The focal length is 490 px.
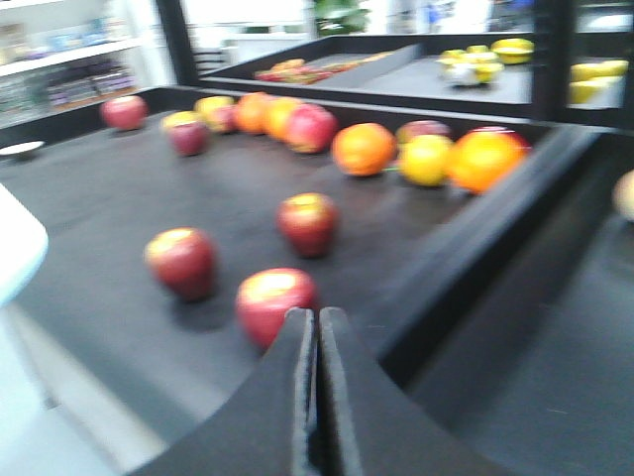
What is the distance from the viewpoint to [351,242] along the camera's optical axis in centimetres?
67.0

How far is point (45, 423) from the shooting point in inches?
51.67

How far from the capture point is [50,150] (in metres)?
1.245

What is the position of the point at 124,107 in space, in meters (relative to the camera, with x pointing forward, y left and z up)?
(1.294, 0.496, 0.306)

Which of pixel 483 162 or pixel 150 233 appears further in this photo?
pixel 150 233

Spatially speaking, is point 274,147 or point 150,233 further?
point 274,147

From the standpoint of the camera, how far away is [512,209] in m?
0.557

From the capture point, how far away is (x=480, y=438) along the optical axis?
379mm

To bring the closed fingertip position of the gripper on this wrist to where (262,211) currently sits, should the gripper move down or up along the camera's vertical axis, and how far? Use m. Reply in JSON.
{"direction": "up", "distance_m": 0.050}

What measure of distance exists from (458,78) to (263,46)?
1181 millimetres

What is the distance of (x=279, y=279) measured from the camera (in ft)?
1.564

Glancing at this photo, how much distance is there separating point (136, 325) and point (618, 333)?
0.494 metres

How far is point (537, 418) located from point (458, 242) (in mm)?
182

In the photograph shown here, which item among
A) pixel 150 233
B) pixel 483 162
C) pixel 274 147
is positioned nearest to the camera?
pixel 483 162

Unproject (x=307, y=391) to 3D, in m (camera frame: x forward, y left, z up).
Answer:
(0.088, 0.001, -0.030)

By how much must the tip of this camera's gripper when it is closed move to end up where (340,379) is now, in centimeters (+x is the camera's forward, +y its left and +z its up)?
(-3.5, -0.4, 0.3)

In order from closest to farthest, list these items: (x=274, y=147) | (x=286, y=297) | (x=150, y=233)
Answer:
(x=286, y=297) < (x=150, y=233) < (x=274, y=147)

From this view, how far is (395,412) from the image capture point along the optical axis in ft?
0.244

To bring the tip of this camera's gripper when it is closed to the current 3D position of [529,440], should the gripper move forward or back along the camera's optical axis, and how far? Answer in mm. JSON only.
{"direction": "forward", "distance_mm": 253}

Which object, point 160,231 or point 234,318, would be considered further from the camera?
point 160,231

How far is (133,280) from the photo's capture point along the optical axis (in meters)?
0.648

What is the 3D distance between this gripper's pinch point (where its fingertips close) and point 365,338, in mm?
286

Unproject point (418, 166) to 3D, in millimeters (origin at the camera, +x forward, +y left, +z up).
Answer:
(770, -164, 91)

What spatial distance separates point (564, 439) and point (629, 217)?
0.389 meters

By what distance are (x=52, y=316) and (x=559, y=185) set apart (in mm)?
647

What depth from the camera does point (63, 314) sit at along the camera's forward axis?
1.946ft

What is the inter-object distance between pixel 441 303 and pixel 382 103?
0.760 meters
